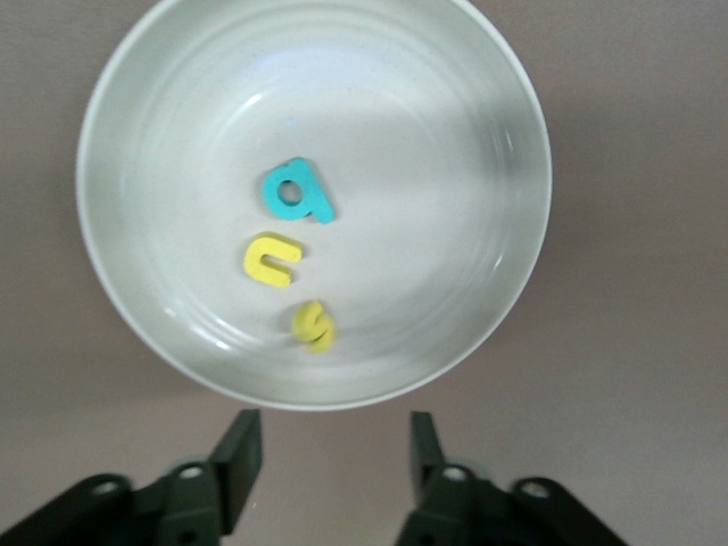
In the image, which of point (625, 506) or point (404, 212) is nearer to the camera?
point (404, 212)

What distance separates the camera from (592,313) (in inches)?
10.27

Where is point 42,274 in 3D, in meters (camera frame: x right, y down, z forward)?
(-0.154, 0.000, 0.207)

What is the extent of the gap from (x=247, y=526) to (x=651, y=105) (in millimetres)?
345

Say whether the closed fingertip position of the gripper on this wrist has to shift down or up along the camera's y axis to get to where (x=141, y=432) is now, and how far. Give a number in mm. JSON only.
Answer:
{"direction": "down", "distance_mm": 31}

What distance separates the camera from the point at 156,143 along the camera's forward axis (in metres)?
0.179

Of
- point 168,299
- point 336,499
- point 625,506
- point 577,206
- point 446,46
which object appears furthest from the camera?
point 625,506

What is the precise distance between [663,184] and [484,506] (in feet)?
0.689

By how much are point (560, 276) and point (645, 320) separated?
0.233ft

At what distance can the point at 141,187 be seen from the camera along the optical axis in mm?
184

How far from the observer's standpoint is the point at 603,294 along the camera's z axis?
256 mm

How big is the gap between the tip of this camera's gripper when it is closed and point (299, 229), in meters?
0.096

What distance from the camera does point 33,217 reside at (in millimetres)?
197

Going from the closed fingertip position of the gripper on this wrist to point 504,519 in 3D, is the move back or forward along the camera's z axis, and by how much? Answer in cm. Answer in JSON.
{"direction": "back", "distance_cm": 6.0}

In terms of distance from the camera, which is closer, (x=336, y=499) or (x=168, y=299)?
(x=168, y=299)

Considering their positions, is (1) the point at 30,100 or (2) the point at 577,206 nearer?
(1) the point at 30,100

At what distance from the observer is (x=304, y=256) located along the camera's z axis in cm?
21.6

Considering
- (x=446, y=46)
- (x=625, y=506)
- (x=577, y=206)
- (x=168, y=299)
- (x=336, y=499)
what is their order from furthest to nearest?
(x=625, y=506) > (x=336, y=499) > (x=577, y=206) > (x=168, y=299) > (x=446, y=46)

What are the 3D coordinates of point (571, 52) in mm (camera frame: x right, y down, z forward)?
(94, -102, 200)

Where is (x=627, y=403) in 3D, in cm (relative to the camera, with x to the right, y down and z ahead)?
(17.6, 8.7, 29.5)

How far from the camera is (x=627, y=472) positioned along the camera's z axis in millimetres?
325

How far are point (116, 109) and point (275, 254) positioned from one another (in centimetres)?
8.6

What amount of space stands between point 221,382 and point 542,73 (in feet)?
0.700

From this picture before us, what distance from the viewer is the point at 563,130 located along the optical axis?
21.4 cm

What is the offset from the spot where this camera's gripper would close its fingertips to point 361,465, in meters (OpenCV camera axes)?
(0.007, 0.065, 0.122)

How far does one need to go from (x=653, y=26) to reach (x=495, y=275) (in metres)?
0.135

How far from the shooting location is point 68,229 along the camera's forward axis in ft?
0.659
